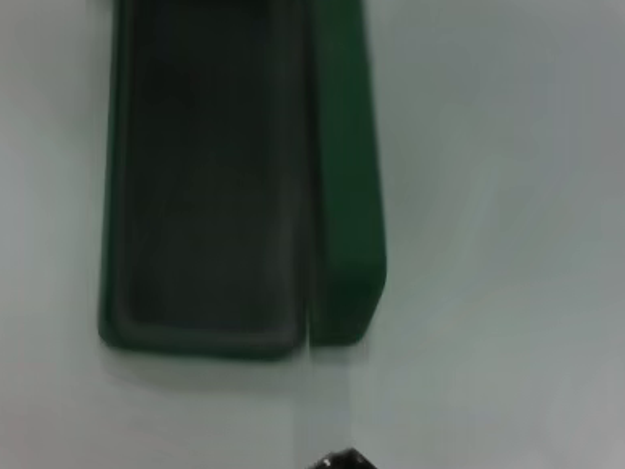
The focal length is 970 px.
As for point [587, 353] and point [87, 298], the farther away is point [587, 353].
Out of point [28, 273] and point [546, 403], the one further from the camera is point [546, 403].
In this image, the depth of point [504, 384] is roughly 33 cm.
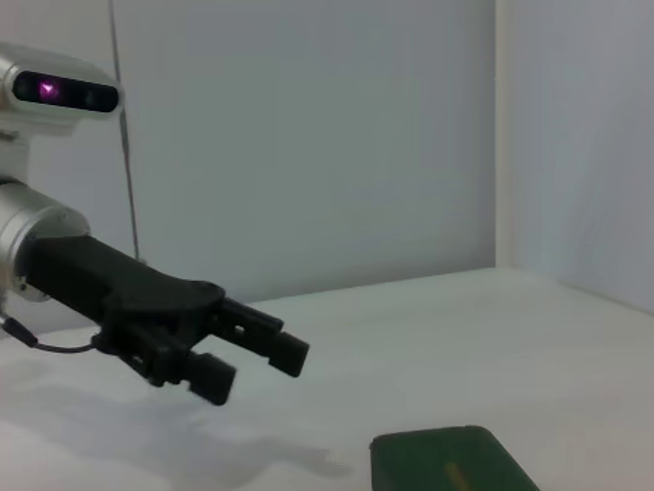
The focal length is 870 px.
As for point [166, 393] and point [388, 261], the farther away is point [388, 261].
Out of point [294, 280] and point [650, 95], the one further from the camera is point [294, 280].
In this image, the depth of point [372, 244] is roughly 93 cm.
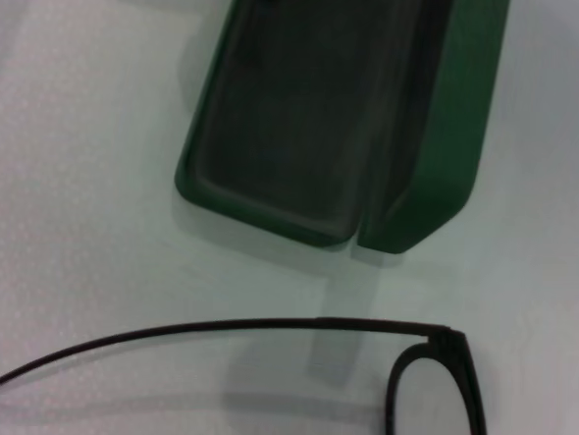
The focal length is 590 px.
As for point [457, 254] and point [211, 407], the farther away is point [457, 254].
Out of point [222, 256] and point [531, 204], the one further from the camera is point [531, 204].
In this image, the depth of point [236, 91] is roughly 19 cm.
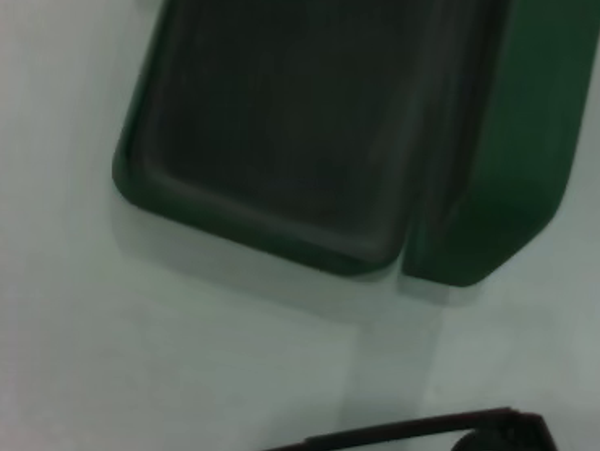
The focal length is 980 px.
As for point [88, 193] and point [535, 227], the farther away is point [88, 193].
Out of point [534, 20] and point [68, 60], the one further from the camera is point [68, 60].
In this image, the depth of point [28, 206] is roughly 19 cm.
